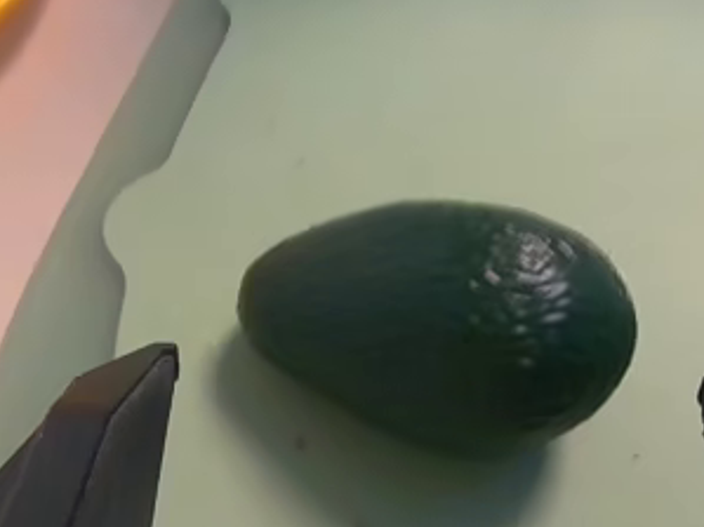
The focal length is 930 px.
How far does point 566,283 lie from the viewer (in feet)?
0.628

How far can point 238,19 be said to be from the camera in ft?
1.055

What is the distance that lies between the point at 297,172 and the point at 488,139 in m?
0.060

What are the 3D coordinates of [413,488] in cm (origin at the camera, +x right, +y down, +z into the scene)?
(1.5, 5.7, 23.2)

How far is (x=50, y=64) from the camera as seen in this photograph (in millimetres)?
313

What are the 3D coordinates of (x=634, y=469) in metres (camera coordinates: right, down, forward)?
(0.072, 0.053, 0.234)

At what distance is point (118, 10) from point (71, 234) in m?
0.091

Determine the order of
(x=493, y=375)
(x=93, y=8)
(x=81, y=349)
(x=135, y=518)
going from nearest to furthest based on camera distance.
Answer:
(x=135, y=518) → (x=493, y=375) → (x=81, y=349) → (x=93, y=8)

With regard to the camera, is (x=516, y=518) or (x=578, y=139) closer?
(x=516, y=518)

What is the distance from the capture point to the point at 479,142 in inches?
11.51

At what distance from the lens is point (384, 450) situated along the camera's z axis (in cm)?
23.7

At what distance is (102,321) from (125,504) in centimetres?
16.6

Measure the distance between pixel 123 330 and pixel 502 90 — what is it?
0.465 ft

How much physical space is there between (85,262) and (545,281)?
142mm

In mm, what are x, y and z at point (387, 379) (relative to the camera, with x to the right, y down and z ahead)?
(8, 25, 198)

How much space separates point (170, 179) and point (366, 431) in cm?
10.1

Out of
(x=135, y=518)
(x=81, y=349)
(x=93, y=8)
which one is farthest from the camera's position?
(x=93, y=8)

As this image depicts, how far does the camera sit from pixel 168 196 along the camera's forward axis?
11.09 inches

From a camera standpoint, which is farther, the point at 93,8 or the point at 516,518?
the point at 93,8

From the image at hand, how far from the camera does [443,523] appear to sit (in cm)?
22.7

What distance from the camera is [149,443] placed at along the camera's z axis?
11.2 cm

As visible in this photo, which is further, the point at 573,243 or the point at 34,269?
the point at 34,269

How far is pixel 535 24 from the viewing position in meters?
0.321
